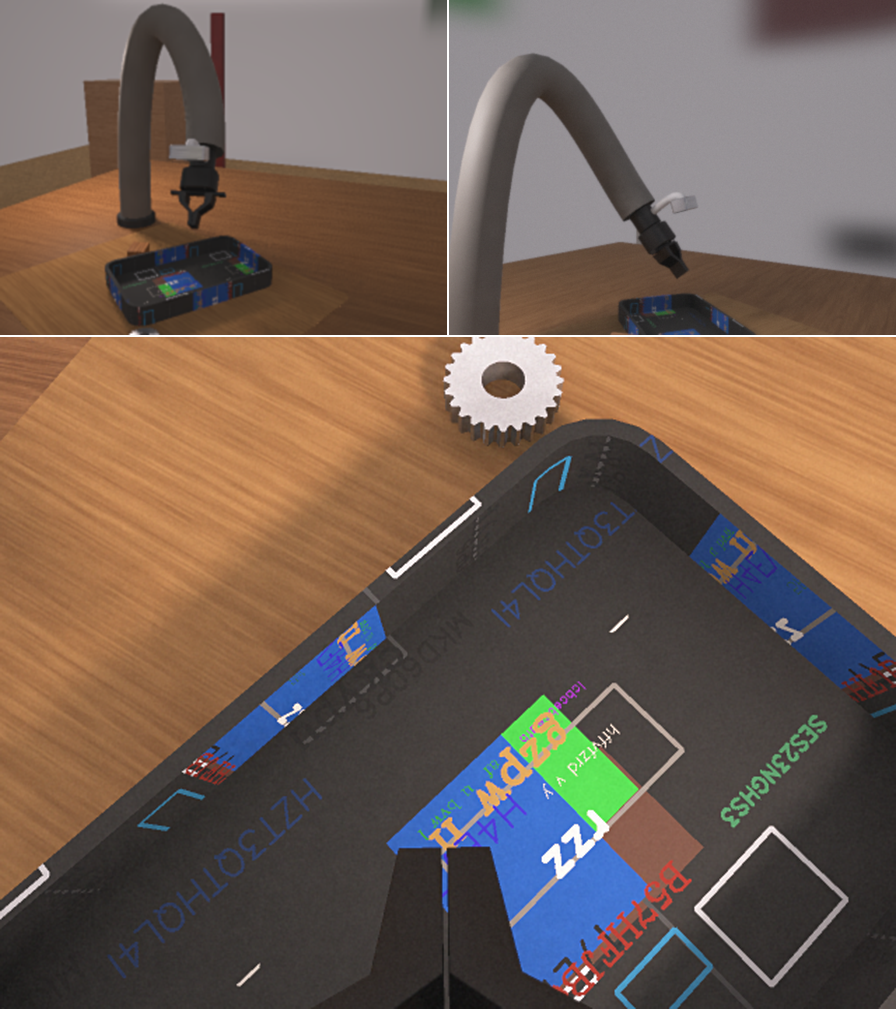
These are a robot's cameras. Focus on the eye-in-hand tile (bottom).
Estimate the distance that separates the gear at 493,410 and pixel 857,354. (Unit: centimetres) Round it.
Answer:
Estimated: 13cm.
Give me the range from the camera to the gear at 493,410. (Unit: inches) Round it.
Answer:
About 9in.
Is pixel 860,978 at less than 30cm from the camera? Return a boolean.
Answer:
true
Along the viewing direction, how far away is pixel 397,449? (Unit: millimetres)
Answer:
Roughly 241mm from the viewpoint.
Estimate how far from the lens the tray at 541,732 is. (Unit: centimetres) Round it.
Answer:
About 21cm.
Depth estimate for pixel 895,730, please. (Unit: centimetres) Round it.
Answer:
Maybe 21cm.
